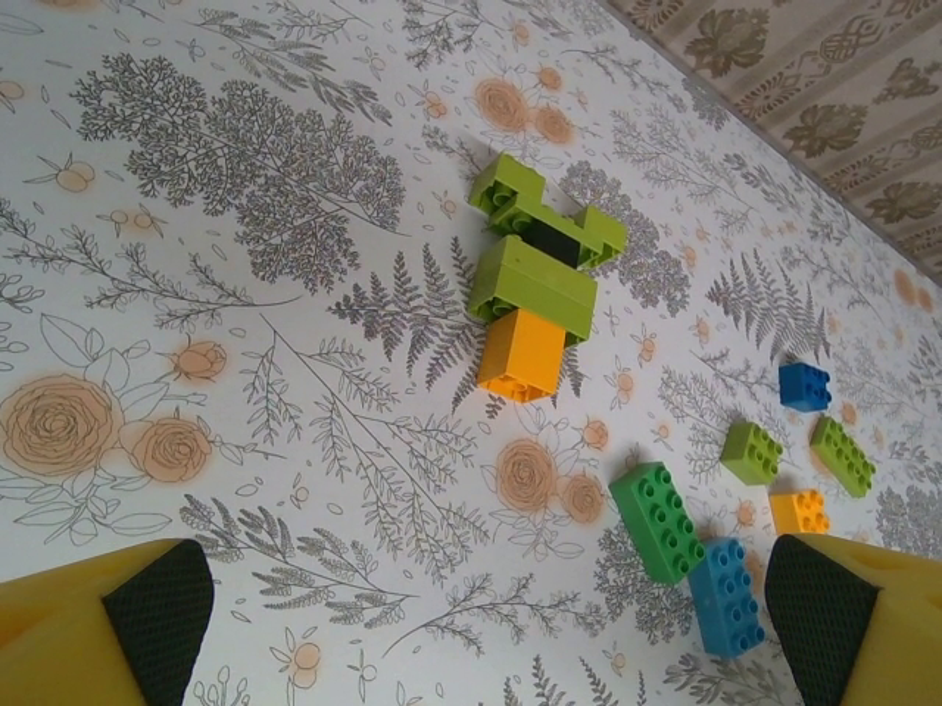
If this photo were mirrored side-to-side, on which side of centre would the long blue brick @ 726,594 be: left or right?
Left.

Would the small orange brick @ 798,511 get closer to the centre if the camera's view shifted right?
Yes.

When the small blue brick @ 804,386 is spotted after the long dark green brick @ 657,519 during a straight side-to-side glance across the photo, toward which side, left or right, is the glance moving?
Right.

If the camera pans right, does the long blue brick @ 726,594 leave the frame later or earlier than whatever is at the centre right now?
Later.

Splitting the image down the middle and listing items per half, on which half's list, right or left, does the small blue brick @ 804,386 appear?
Right.

